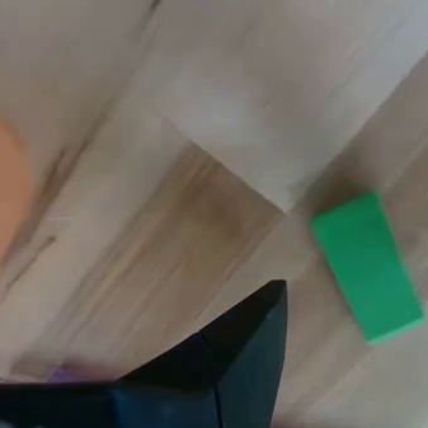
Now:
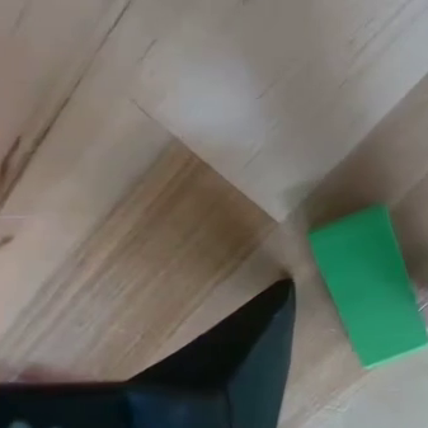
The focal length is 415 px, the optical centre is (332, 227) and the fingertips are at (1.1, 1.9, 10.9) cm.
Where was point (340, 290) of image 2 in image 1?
[342, 271]
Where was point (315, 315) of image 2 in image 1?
[320, 295]
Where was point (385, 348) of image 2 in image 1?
[385, 323]
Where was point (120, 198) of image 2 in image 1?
[148, 197]
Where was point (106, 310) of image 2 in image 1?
[137, 300]
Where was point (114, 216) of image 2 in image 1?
[144, 214]
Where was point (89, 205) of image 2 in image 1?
[122, 205]
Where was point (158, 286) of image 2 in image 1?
[183, 274]
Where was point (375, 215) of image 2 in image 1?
[368, 203]
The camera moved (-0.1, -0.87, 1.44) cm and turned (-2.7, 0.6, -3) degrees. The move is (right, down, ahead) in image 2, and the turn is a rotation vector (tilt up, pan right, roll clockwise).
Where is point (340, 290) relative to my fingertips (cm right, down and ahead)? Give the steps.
In image 1: (342, 271)
Lens distortion: small
Without the rotation = (342, 271) rotated by (2.7, -0.6, 3) degrees = (336, 252)
Shift in y = 252 - 290 = -38 px
Pixels from centre = 252 - 227 = 25 px
Depth = (focal length × move down - pixels from centre × move ahead) / shift = (415 × (-0.87) - 25 × 1.44) / (-38) = (-361.05 - 36) / (-38) = -397.05 / (-38) = 10.4 cm
Right of the camera = (x - centre x) × depth / focal length = (340 - 332) × 10.4 / 415 = 0.2 cm
Down from the camera = (y - centre y) × depth / focal length = (290 - 227) × 10.4 / 415 = 1.6 cm
Offset = (right, down, depth) - fingertips = (0.2, 1.6, 10.4) - (1.1, 1.9, 10.9) = (-0.9, -0.3, -0.5) cm
Between the fingers? yes
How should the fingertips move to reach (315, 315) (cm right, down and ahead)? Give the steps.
In image 1: (320, 295)
Lens distortion: small
Without the rotation = (320, 295) rotated by (2.7, -0.6, 3) degrees = (313, 274)
Shift in y = 274 - 315 = -41 px
Pixels from centre = 274 - 227 = 47 px
Depth = (focal length × move down - pixels from centre × move ahead) / shift = (415 × (-0.87) - 47 × 1.44) / (-41) = (-361.05 - 67.68) / (-41) = -428.73 / (-41) = 10.5 cm
Right of the camera = (x - centre x) × depth / focal length = (315 - 332) × 10.5 / 415 = -0.4 cm
Down from the camera = (y - centre y) × depth / focal length = (315 - 227) × 10.5 / 415 = 2.2 cm
Offset = (right, down, depth) - fingertips = (-0.4, 2.2, 10.5) - (1.1, 1.9, 10.9) = (-1.5, 0.3, -0.4) cm
Between the fingers? yes
